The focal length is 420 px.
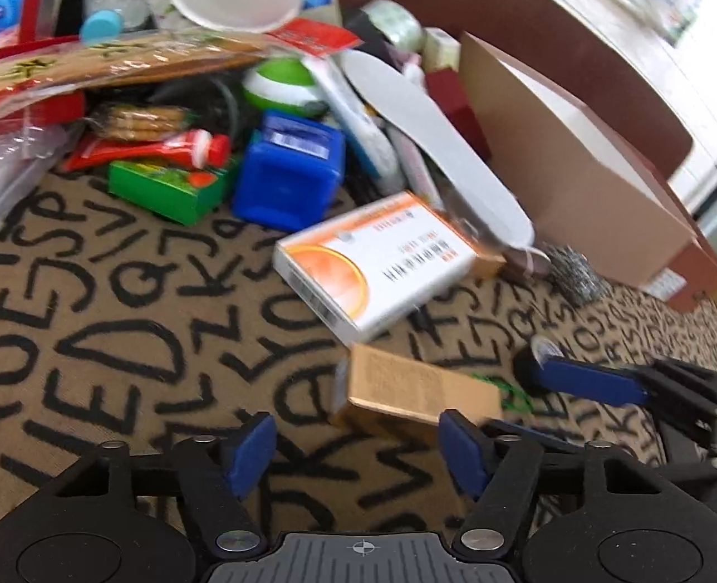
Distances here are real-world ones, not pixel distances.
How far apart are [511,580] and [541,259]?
306mm

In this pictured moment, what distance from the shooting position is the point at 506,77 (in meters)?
0.40

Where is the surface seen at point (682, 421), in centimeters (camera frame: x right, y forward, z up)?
(15.5, 14.6, -5.9)

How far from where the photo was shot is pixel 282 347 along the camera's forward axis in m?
0.20

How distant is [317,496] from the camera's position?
0.507 feet

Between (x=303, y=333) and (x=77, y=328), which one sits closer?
(x=77, y=328)

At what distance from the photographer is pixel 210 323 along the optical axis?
190 mm

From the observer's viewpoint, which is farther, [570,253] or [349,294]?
[570,253]

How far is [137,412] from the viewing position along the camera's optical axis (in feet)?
0.48

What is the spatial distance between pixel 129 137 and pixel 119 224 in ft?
0.17

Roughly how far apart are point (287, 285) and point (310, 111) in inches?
4.81

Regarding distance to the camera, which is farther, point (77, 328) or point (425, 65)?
point (425, 65)

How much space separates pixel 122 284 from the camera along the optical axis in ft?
0.59

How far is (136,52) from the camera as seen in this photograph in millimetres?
189

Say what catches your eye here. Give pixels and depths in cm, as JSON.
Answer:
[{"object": "tan box", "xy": [416, 391], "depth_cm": 18.3}]

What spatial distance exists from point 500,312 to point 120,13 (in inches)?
15.24

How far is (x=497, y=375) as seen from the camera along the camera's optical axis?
0.25 metres

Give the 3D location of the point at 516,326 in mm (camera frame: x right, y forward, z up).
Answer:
(117, 292, -25)
